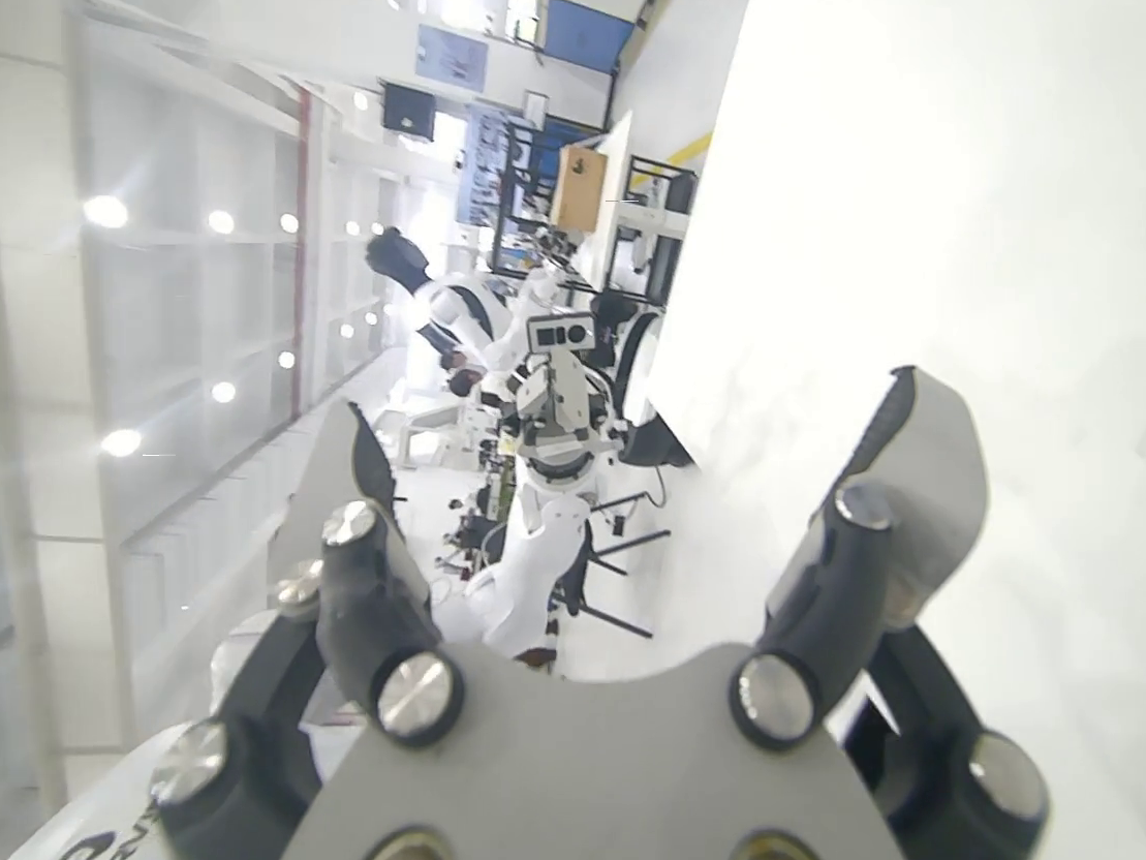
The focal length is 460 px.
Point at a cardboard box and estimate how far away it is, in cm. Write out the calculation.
Position in the image: (576, 203)
Endpoints: (571, 229), (585, 148)
Apparent span = sqrt((585 - 571)^2 + (229 - 148)^2) = 82 px
Actual span ≈ 32.1 cm
Depth = focal length * actual span / apparent span = 460 * 32.1 / 82 = 180.1 cm
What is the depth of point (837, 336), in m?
0.362
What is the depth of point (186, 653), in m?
3.598
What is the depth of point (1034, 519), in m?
0.208
